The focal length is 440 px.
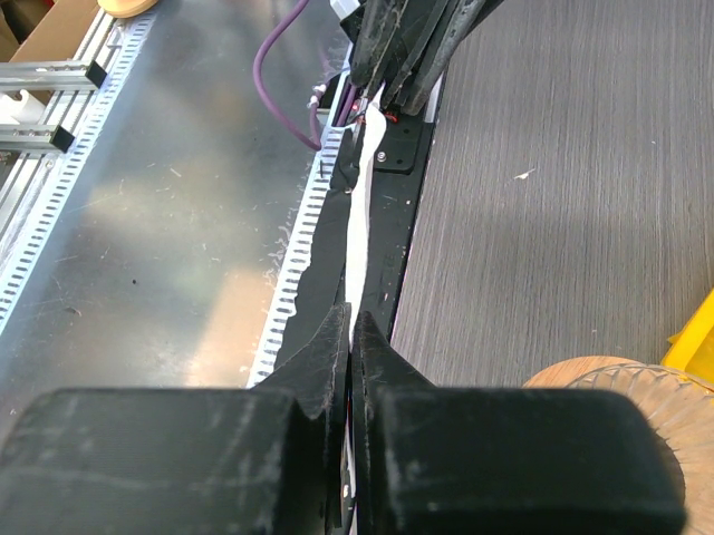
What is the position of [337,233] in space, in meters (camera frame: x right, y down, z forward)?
(-0.022, -0.036, 0.463)

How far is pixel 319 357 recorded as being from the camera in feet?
0.324

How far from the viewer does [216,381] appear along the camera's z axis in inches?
17.18

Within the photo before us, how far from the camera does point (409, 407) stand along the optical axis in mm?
34

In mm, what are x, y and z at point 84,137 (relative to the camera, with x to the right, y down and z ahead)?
(-389, -184, 612)

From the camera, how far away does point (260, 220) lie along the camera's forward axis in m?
0.494

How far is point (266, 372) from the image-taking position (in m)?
0.428

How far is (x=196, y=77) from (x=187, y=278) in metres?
0.301

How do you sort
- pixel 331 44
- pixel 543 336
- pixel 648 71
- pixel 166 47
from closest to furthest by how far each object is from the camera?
pixel 543 336
pixel 648 71
pixel 331 44
pixel 166 47

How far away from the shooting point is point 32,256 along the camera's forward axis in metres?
0.553

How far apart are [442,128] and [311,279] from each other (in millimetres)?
221

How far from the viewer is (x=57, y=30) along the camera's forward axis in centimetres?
72.6

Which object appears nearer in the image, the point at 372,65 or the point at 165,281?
the point at 372,65

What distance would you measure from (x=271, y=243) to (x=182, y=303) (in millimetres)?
118

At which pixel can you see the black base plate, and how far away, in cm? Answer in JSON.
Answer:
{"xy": [389, 240], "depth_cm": 45.0}

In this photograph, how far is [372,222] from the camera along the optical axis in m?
0.463

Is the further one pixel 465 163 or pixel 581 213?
pixel 465 163

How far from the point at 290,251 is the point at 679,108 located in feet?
1.379
